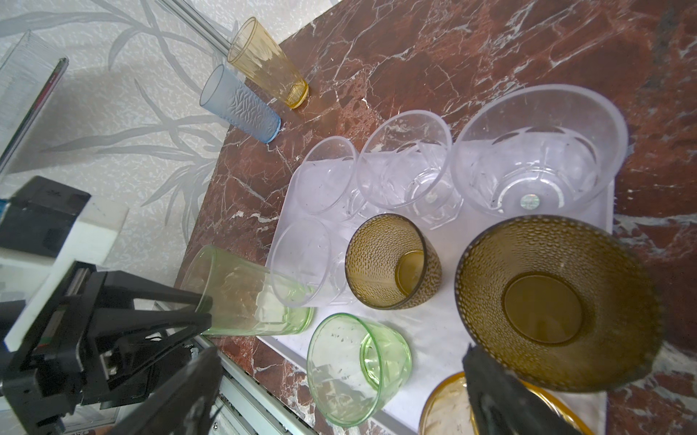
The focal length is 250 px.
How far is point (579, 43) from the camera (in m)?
0.23
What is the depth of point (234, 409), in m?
0.37
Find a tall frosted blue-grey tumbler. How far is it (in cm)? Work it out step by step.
Location: (228, 98)
Opposite edges: (231, 123), (252, 91)
Span in pixels = √((252 − 231)² + (123 − 91)²) = 38 px
Physical span ≈ 7.2 cm
Depth = focal length × physical span ÷ span in pixels = 250 × 7.2 ÷ 38 = 47.4 cm
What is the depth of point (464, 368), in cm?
9.5
